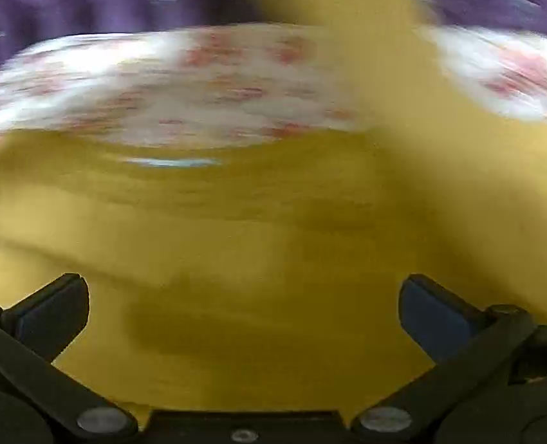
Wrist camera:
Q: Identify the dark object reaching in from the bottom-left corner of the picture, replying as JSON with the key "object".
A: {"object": "gripper finger"}
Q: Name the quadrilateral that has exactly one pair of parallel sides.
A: A trapezoid (trapezium)
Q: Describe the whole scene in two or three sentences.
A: A large mustard-yellow cloth fills most of the view, with a blurry part of it rising on the right. Behind it are a white sheet with a reddish floral pattern and something purple along the top edge. Two dark gripper fingers reach in from the bottom corners.
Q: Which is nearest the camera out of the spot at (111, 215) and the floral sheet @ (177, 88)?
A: The spot at (111, 215), it seems.
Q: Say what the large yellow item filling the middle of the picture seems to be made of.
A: Fabric or cloth
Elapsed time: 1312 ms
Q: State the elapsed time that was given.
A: The elapsed time is 1312 ms.
